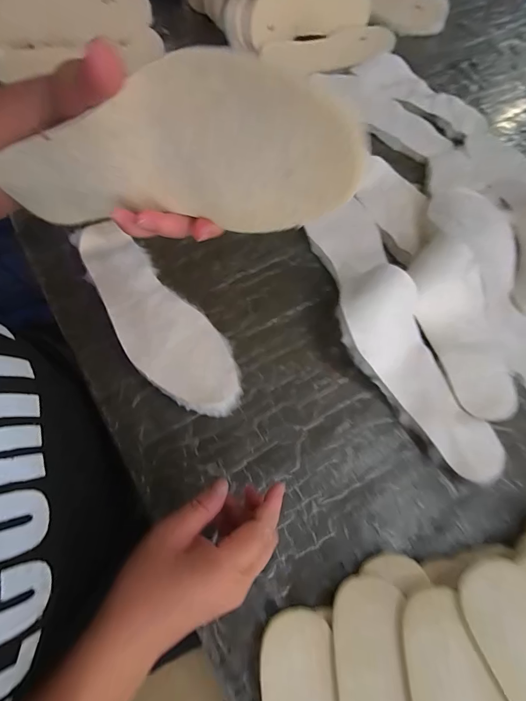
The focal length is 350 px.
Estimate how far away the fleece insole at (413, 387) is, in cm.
37.7
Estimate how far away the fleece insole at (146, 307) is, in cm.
39.8
